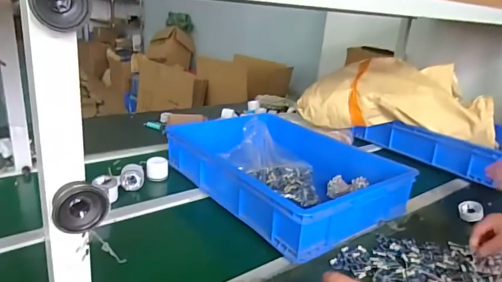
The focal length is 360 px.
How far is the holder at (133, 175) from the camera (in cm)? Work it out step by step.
Edges: (131, 163), (132, 191)
Actual size ≈ 7.5 cm
Apparent size = √((132 − 131)² + (191 − 163)²) = 28 px
Distance from the camera = focal length × actual size / apparent size = 360 × 7.5 / 28 = 96.4 cm
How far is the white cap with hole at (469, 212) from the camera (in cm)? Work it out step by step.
Edges: (458, 211), (483, 211)
Actual size ≈ 6.8 cm
Apparent size = 483 − 458 = 25 px
Distance from the camera = focal length × actual size / apparent size = 360 × 6.8 / 25 = 97.9 cm
